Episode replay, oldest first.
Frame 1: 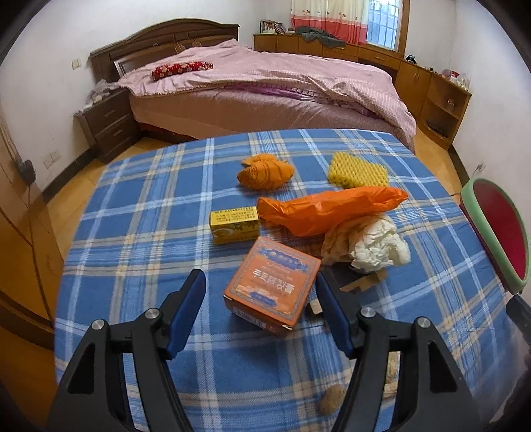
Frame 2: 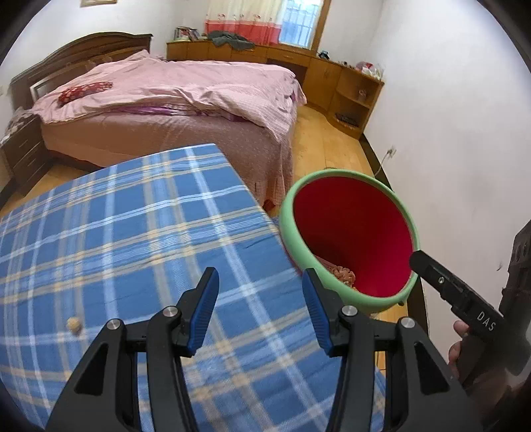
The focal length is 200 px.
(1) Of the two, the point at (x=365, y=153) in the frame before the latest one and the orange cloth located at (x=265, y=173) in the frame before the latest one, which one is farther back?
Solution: point at (x=365, y=153) in the frame before the latest one
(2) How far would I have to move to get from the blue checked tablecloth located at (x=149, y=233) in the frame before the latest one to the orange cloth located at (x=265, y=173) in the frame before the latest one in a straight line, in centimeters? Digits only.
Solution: 13.8
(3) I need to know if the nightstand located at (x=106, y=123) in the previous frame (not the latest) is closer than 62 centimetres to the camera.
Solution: No.
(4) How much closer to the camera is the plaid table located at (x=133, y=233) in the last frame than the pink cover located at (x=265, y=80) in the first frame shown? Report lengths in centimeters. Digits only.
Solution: 53.5
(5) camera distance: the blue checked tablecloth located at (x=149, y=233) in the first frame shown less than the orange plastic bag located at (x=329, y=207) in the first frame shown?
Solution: No.
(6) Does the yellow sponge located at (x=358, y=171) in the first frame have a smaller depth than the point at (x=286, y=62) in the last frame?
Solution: Yes.
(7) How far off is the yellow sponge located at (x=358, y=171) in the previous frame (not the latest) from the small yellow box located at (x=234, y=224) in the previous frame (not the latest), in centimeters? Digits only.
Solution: 16.8
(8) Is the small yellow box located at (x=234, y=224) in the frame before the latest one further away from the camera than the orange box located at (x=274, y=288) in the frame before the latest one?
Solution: Yes.
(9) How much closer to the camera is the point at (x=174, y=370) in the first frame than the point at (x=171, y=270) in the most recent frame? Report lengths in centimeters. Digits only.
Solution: 9.3
